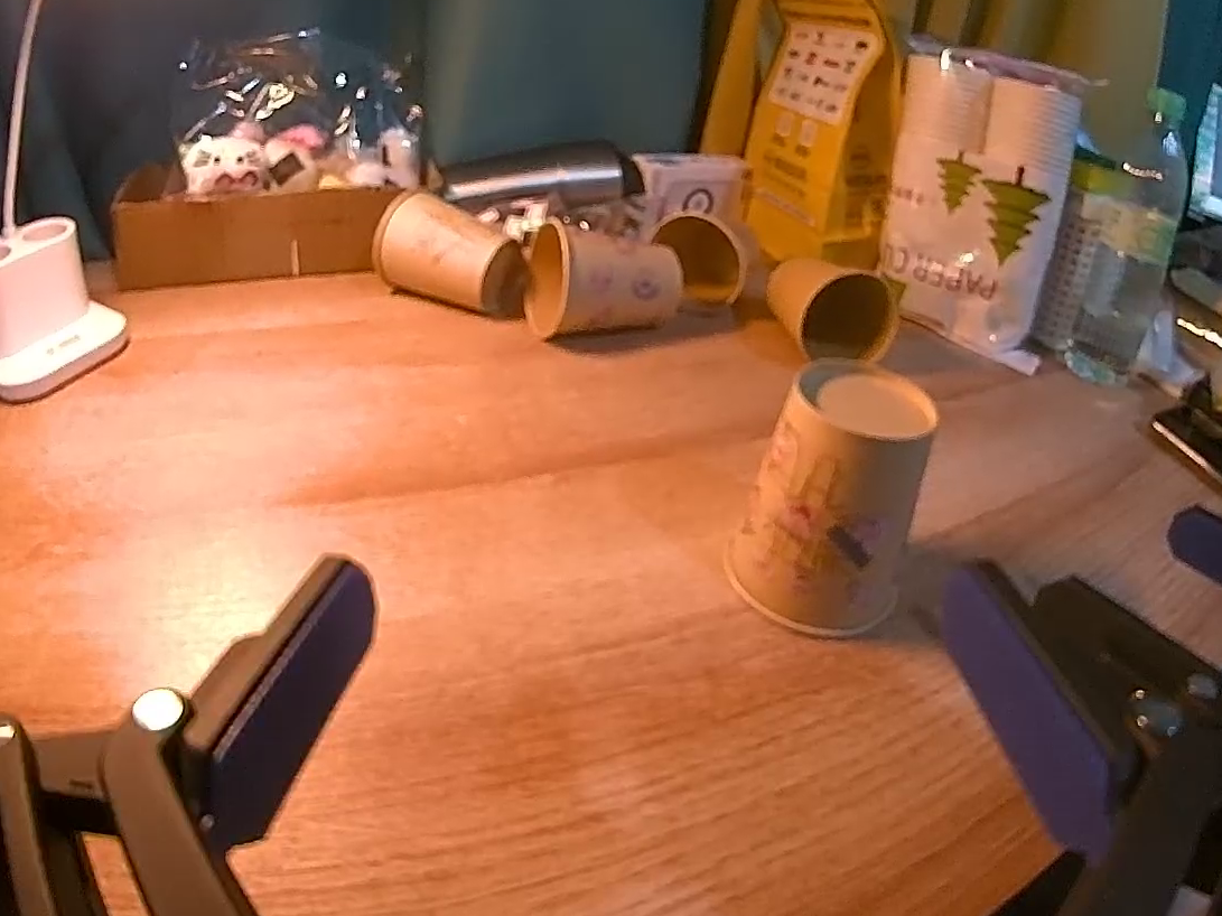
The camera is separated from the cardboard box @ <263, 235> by 43cm.
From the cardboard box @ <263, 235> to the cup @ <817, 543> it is 42cm.
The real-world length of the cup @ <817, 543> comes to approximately 10cm.
